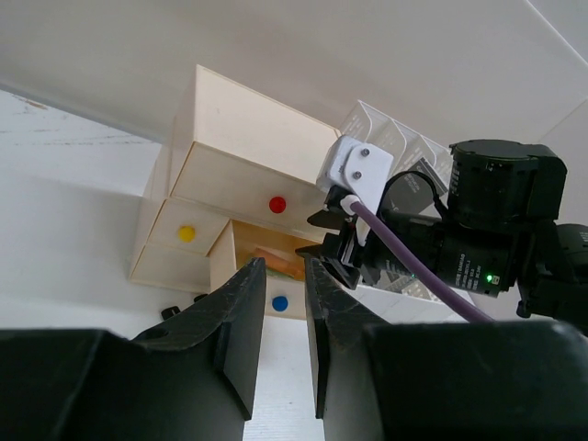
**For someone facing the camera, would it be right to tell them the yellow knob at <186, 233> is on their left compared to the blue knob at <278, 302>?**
no

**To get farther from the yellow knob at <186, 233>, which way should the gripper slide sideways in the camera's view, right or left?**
right

